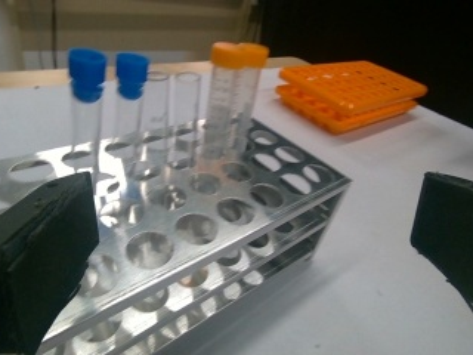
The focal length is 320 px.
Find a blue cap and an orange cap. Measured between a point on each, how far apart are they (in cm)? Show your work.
Blue cap: at (86, 59), depth ~ 13.0 cm
Orange cap: at (228, 55), depth ~ 18.8 cm
Difference in the image plane ~ 6.4 cm
Depth difference = 18.8 - 13.0 = 5.8 cm
Distance = sqrt(difference in the image plane**2 + depth difference**2) = sqrt(6.4**2 + 5.8**2) = 8.6 cm
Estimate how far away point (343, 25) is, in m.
1.314
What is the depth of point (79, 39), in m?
1.459
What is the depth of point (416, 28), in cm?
108.2
